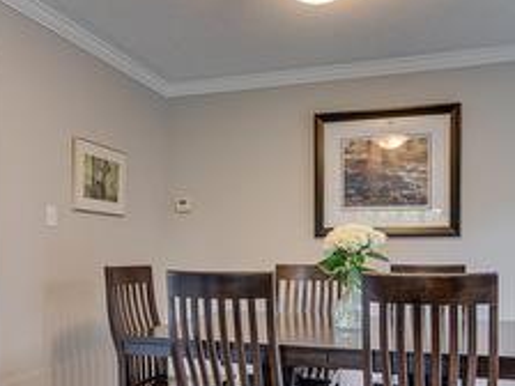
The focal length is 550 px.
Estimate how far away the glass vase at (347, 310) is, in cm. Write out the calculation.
Opposite edges: (351, 284), (351, 330)
Actual size ≈ 21.5 cm
Size in pixels = 330 - 284 = 46 px
Depth = focal length × actual size / size in pixels = 550 × 21.5 / 46 = 257.1 cm
